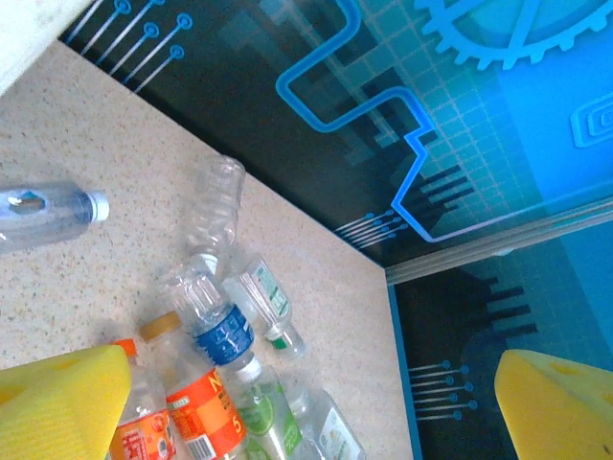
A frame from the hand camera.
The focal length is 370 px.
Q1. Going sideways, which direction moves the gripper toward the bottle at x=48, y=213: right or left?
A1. Left.

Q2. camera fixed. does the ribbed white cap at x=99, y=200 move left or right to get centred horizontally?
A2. Right.

